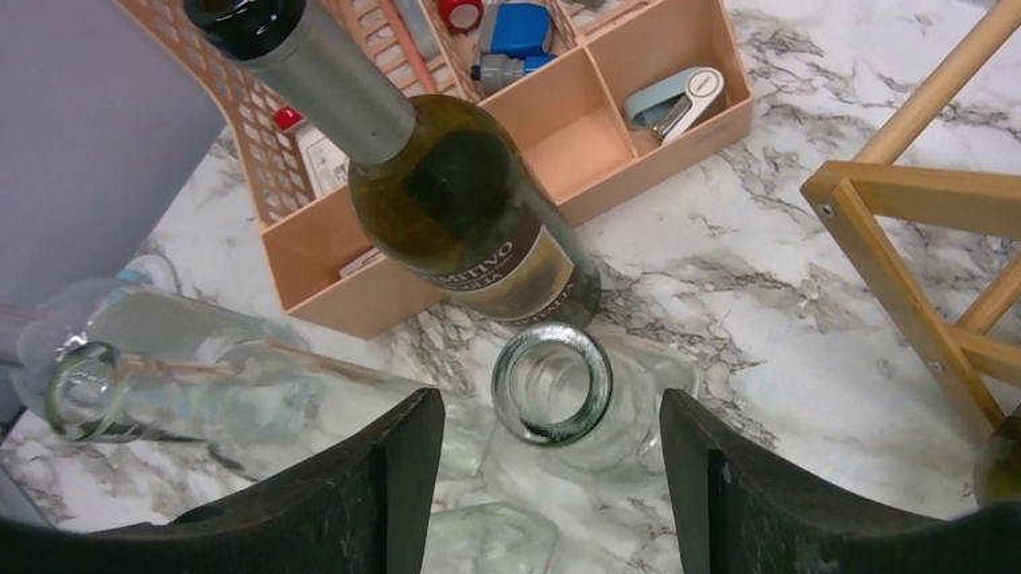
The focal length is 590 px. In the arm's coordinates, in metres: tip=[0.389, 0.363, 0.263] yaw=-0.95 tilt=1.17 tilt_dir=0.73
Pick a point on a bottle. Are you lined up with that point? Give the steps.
Bottle: at (458, 214)
Where the gripper would land if lowered straight down: (553, 401)
Error right in the picture ≈ -0.051 m
Error up in the picture ≈ 0.080 m
Picture right, in the arm's axes = (cos(yaw), sin(yaw)) = (cos(-0.95), sin(-0.95)) = (0.582, -0.813)
Picture up, in the arm's axes = (-sin(yaw), cos(yaw)) = (0.813, 0.582)
Move = error right × picture right + error up × picture up = -0.051 × (0.582, -0.813) + 0.080 × (0.813, 0.582) = (0.035, 0.088) m
New position = tip + move = (0.389, 0.363) + (0.035, 0.088) = (0.424, 0.451) m
Length of the move = √(0.035² + 0.088²) = 0.095 m
Lined up (within 0.02 m)? 0.095 ≥ 0.02, so no
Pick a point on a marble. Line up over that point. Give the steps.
Marble: at (736, 286)
Where the gripper would land if lowered straight down: (553, 401)
Error right in the picture ≈ 0.056 m
Error up in the picture ≈ 0.110 m
Picture right, in the arm's axes = (cos(yaw), sin(yaw)) = (cos(-0.95), sin(-0.95)) = (0.582, -0.813)
Picture up, in the arm's axes = (-sin(yaw), cos(yaw)) = (0.813, 0.582)
Move = error right × picture right + error up × picture up = 0.056 × (0.582, -0.813) + 0.110 × (0.813, 0.582) = (0.122, 0.018) m
New position = tip + move = (0.389, 0.363) + (0.122, 0.018) = (0.511, 0.381) m
Length of the move = √(0.122² + 0.018²) = 0.123 m
Lined up before the move (within 0.02 m)? 0.123 ≥ 0.02, so no
